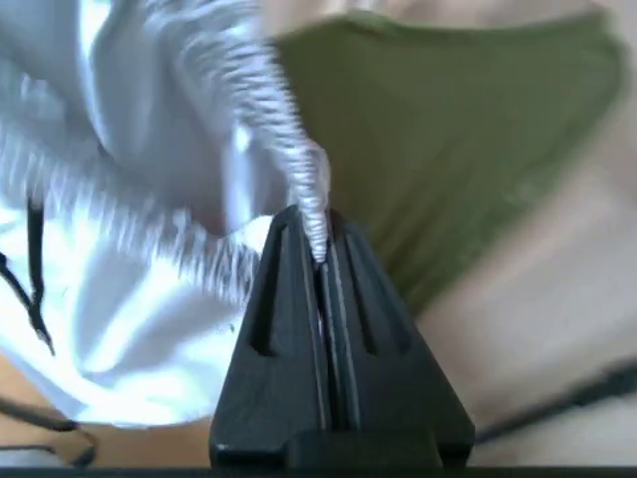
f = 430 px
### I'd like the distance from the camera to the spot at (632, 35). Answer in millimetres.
The depth is 497 millimetres.

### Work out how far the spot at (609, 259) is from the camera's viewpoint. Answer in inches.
The depth is 26.1 inches.

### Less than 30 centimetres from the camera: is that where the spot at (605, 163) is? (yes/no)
No.

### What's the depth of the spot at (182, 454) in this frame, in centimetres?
91.7 centimetres.

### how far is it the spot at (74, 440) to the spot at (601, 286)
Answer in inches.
41.1 inches or so.

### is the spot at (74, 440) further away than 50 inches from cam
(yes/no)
No.

